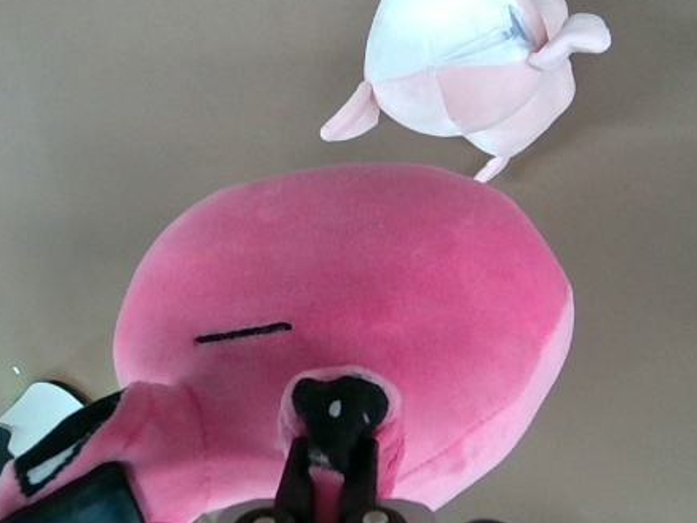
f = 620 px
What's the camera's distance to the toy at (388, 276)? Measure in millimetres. 185
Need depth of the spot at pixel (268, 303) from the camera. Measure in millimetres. 189
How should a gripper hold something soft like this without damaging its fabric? Gently, without pulling or tearing
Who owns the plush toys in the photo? The photo can't tell us who owns them.
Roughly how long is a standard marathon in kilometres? About 42 kilometres
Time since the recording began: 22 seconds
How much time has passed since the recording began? 22 seconds
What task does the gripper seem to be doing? It seems to be grasping a part of the bright pink plush, perhaps to pick it up.
